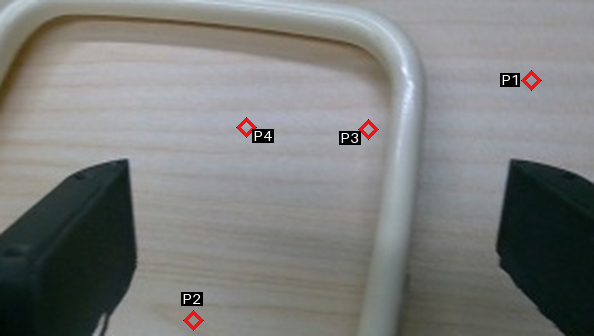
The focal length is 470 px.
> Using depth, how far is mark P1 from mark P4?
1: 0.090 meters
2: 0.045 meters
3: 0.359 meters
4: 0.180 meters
1
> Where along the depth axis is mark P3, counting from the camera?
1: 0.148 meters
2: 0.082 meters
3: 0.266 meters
1
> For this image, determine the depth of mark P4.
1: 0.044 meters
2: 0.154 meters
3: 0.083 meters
2
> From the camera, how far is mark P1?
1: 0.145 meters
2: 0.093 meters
1
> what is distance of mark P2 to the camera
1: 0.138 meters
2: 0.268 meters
1
